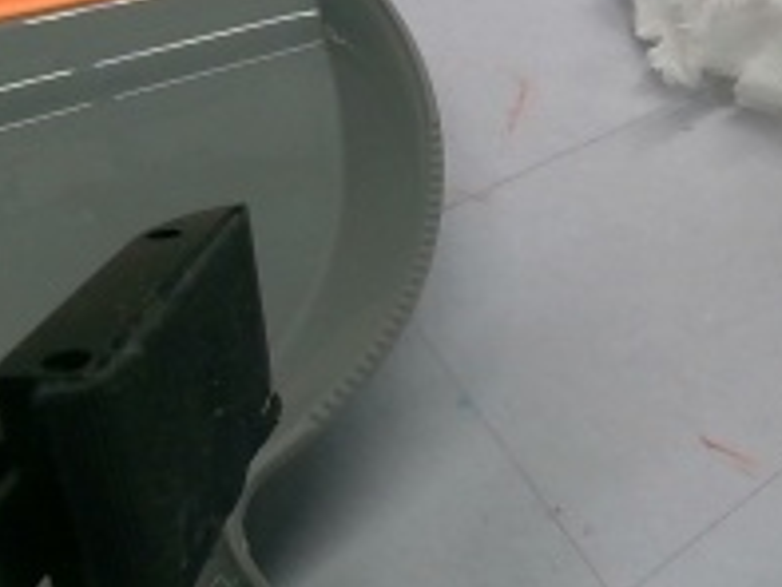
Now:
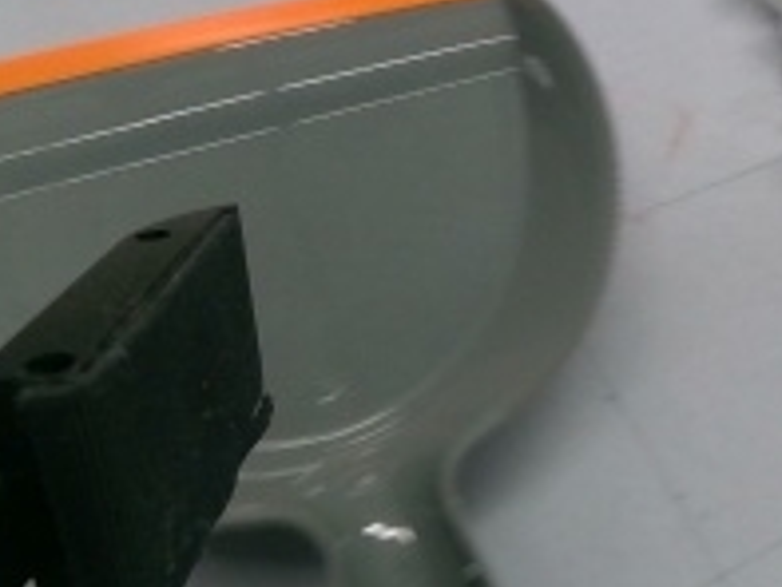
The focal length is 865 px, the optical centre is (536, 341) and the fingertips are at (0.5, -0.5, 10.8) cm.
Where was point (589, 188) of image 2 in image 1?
[413, 163]
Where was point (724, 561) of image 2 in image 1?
[617, 582]
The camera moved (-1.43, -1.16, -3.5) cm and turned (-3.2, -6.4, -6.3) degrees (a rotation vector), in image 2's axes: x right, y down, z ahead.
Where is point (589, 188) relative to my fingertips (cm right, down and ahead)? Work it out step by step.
In image 1: (413, 163)
Lens distortion: small
Corrected for the turn = (413, 163) rotated by (3.2, 6.4, 6.3) degrees = (532, 107)
Disparity in y = 107 - 188 = -81 px
Pixels from centre = 107 - 341 = -234 px
Depth = (focal length * move down - pixels from centre * move ahead) / disparity = (865 * (-1.16) - (-234) * (-3.5)) / (-81) = (-1003.4 - 819) / (-81) = -1822.4 / (-81) = 22.5 cm
Right of the camera = (x - centre x) * depth / focal length = (589 - 536) * 22.5 / 865 = 1.4 cm
Down from the camera = (y - centre y) * depth / focal length = (188 - 341) * 22.5 / 865 = -4.0 cm
From the fingertips = (right, down, depth) - fingertips = (1.4, -4.0, 22.5) - (0.5, -0.5, 10.8) = (0.9, -3.5, 11.7) cm
Between the fingers? no
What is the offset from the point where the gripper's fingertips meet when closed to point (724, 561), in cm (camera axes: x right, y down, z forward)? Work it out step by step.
In image 1: (617, 582)
Lens distortion: small
Corrected for the turn = (617, 582) rotated by (3.2, 6.4, 6.3) degrees = (689, 547)
Disparity in x = 689 - 724 = -35 px
Pixels from centre = 689 - 536 = 153 px
Depth = (focal length * move right - pixels from centre * move ahead) / disparity = (865 * (-1.43) - 153 * (-3.5)) / (-35) = (-1236.95 - (-535.5)) / (-35) = -701.45 / (-35) = 20.0 cm
Right of the camera = (x - centre x) * depth / focal length = (724 - 536) * 20.0 / 865 = 4.3 cm
Down from the camera = (y - centre y) * depth / focal length = (561 - 341) * 20.0 / 865 = 5.1 cm
From the fingertips = (right, down, depth) - fingertips = (4.3, 5.1, 20.0) - (0.5, -0.5, 10.8) = (3.8, 5.6, 9.2) cm
Between the fingers? no
